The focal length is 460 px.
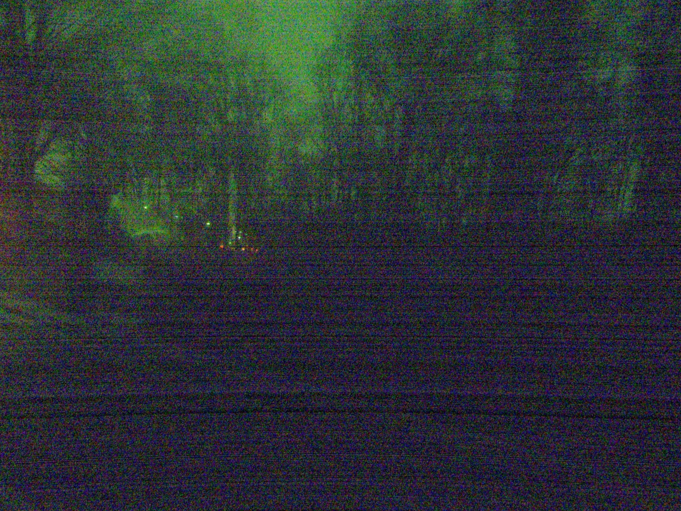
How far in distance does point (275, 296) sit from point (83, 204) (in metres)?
22.9

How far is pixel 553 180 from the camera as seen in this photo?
33.0ft

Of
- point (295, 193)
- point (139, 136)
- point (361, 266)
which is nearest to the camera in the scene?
point (361, 266)

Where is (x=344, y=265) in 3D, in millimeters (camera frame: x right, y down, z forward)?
(58, 148, 7384)

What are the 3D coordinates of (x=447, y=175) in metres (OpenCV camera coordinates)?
(2.58, -1.86, 11.32)

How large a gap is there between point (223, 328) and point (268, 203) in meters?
2.51

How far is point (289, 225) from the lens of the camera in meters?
7.78

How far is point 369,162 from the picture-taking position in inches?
297

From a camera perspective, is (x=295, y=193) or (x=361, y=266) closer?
(x=361, y=266)

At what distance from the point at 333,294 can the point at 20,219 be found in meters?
12.7

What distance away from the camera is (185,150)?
21.0 metres

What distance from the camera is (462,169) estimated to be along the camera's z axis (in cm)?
738

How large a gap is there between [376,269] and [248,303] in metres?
2.07

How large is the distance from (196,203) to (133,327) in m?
2.64

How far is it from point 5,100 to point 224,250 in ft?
30.4

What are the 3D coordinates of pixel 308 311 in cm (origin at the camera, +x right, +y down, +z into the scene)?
(-53, 85, 725)

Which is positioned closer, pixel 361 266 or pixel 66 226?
pixel 361 266

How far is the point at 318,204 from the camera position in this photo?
7.61 meters

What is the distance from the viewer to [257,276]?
7.33m

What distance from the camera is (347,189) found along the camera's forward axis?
7.84 metres

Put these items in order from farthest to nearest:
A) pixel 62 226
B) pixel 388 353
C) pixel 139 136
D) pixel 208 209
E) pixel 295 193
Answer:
pixel 62 226 → pixel 139 136 → pixel 208 209 → pixel 295 193 → pixel 388 353

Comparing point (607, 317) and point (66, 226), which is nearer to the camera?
point (607, 317)

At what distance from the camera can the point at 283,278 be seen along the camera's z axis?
24.0 feet
